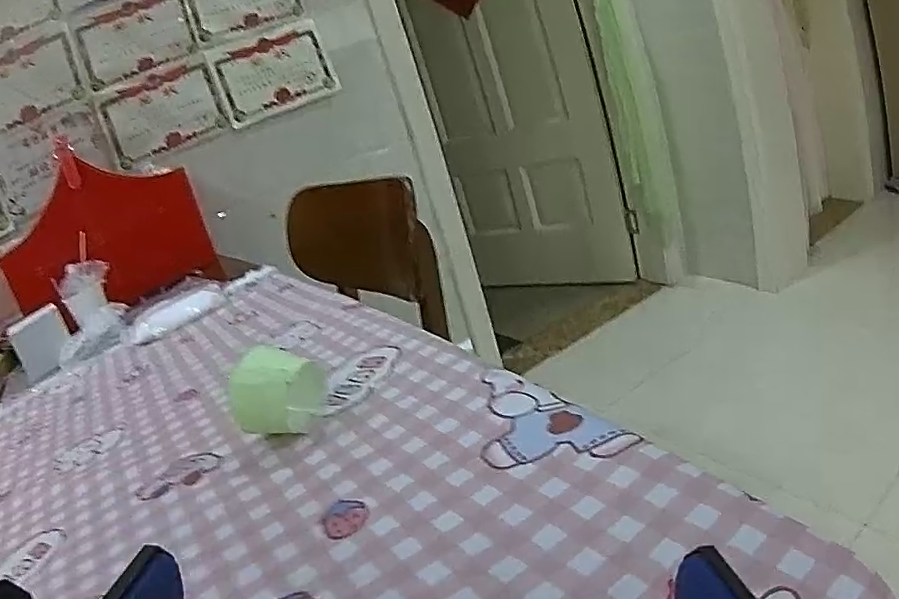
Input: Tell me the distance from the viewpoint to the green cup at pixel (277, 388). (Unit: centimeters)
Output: 39.0
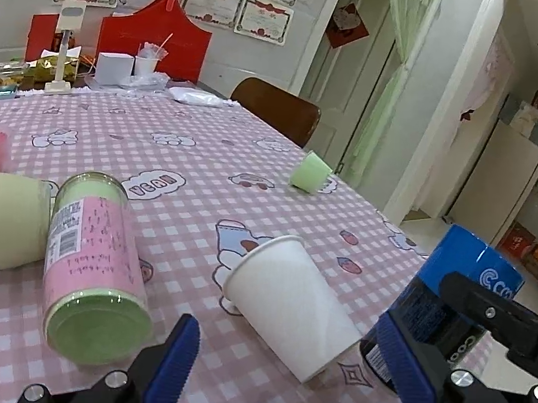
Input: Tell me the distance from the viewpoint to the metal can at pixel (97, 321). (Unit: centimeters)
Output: 13.3
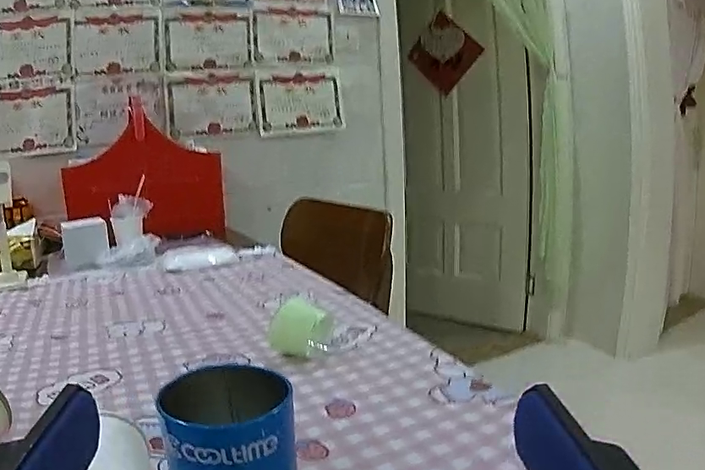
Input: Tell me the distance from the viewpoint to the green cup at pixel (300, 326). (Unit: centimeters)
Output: 52.0
